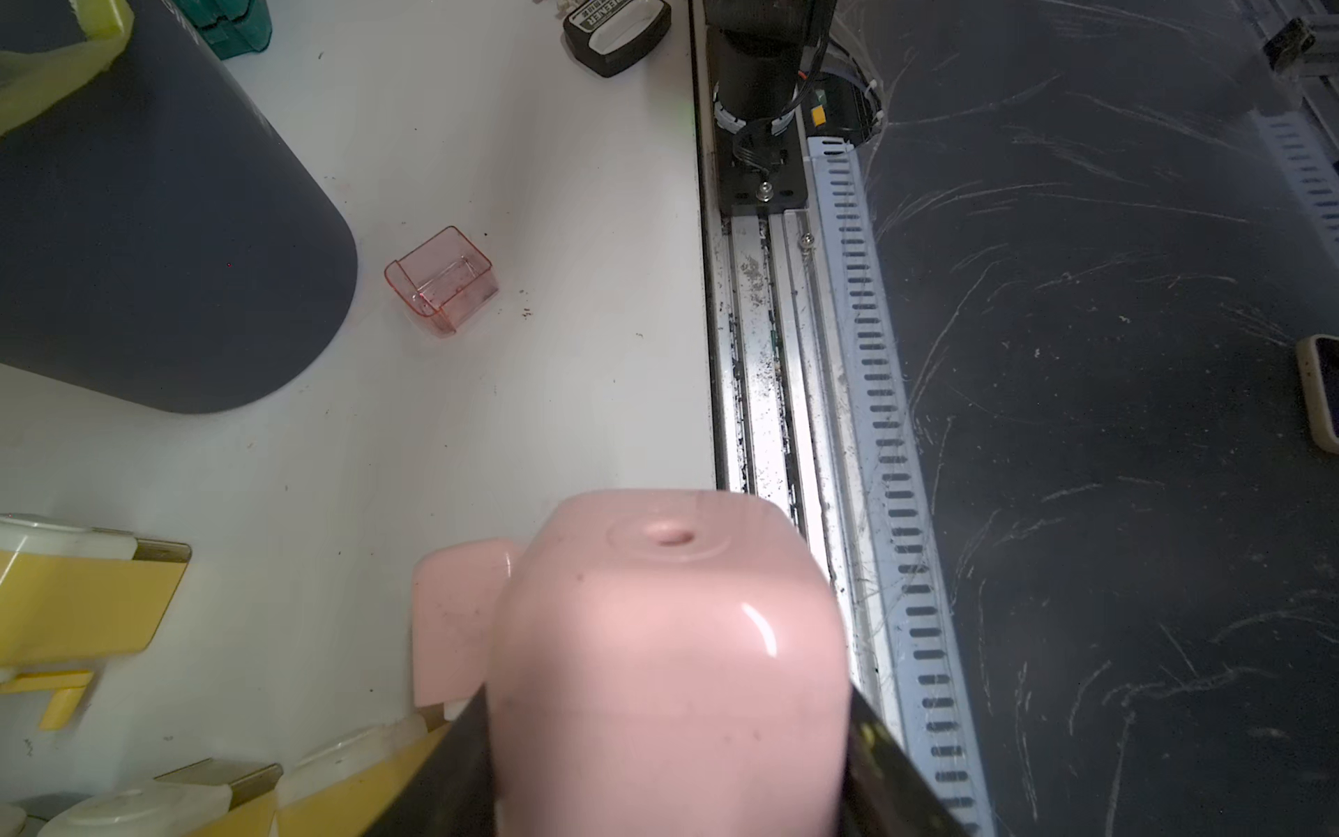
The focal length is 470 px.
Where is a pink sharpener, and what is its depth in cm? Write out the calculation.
Location: (425, 280)
Edges: (409, 307), (481, 252)
Span in the image = √((481 − 409)² + (307 − 252)²) = 91 px
True span ≈ 6.7 cm
Distance from the camera = focal length × true span / span in the image = 470 × 6.7 / 91 = 34.6 cm
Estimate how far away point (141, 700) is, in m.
0.275
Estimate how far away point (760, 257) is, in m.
0.365
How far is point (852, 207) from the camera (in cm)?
37.6
